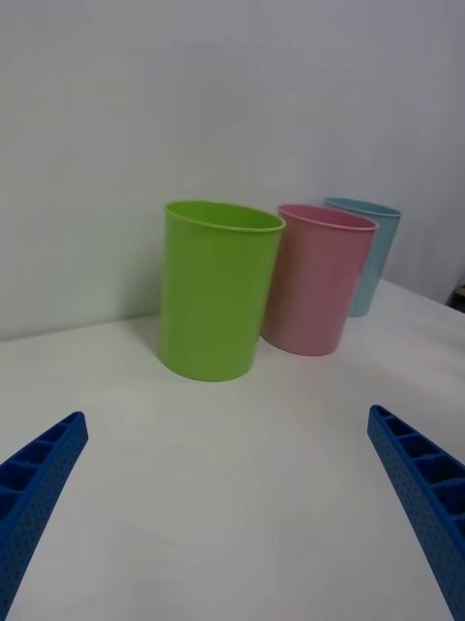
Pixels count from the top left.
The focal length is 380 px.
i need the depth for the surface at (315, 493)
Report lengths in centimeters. ~37.3 centimeters
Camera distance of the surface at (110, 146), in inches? ~20.0 inches
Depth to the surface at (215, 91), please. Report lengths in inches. ~21.9 inches
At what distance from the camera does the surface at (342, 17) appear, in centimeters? ~63.5 centimeters
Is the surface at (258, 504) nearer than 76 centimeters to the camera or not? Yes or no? yes
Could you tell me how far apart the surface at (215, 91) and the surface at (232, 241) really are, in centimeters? ~27.8 centimeters
